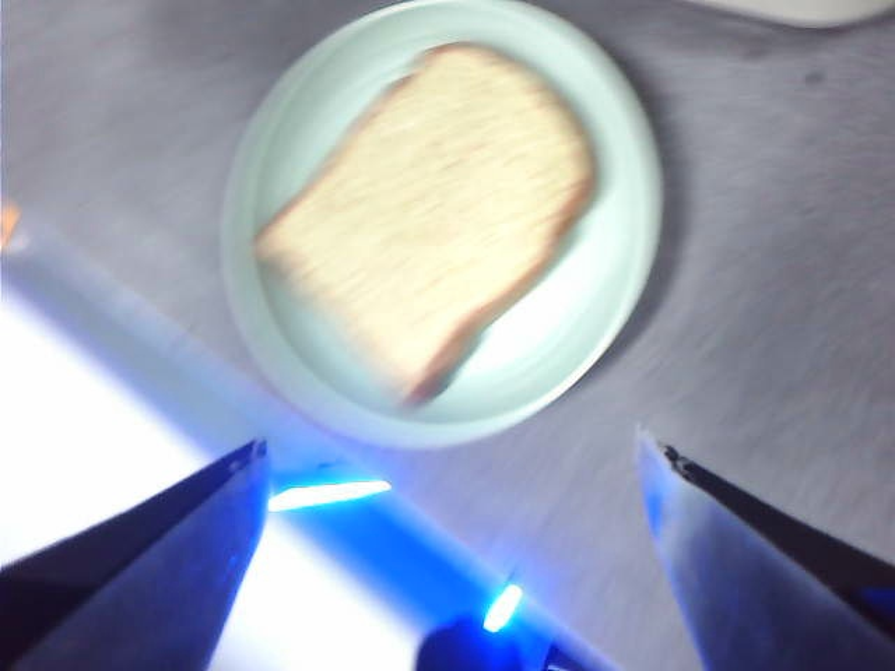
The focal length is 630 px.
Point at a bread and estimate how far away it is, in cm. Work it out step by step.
Location: (442, 206)
Edges: (335, 322), (549, 89)
Size in pixels = √((549 - 335)² + (322 - 89)²) = 316 px
Real size ≈ 14.3 cm
Distance from the camera = focal length × real size / size in pixels = 630 × 14.3 / 316 = 28.5 cm
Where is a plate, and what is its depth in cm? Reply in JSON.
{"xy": [551, 336], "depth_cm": 28.0}
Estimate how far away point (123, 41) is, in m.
0.379
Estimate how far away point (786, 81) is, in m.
0.251
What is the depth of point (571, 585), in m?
0.087
